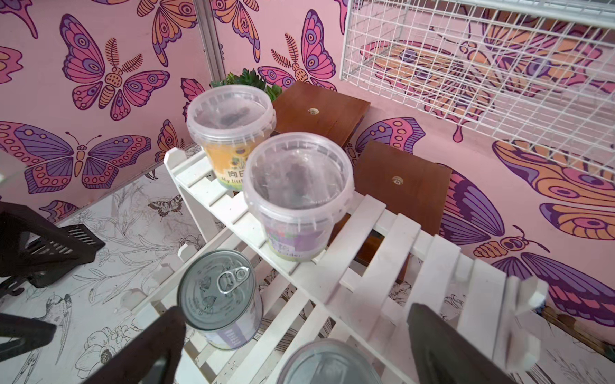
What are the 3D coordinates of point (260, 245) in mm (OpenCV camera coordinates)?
(-38, 39, 183)

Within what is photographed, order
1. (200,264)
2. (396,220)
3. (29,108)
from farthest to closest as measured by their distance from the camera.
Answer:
(29,108)
(200,264)
(396,220)

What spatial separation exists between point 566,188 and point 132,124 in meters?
0.879

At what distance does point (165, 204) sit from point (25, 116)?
29.4cm

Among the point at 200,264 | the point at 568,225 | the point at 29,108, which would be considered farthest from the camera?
the point at 29,108

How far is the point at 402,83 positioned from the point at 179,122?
0.623 meters

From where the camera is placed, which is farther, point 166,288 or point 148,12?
point 148,12

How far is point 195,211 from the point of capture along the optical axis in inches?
11.01

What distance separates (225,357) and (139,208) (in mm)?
433

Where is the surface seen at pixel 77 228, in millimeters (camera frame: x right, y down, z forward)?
(-492, 74, 479)

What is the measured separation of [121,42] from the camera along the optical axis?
19.53 inches

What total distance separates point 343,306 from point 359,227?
2.36 inches

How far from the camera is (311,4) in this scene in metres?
0.430

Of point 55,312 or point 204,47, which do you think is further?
point 204,47

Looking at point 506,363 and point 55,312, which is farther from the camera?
point 55,312

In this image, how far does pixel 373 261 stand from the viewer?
0.178 m

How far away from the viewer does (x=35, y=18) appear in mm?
386

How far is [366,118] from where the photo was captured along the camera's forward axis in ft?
1.607

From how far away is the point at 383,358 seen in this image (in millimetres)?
142

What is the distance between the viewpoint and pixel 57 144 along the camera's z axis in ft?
1.601

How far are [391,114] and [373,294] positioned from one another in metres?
0.372

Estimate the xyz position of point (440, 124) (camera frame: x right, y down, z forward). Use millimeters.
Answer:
(227, -109, 409)

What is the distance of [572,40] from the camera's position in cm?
27.6
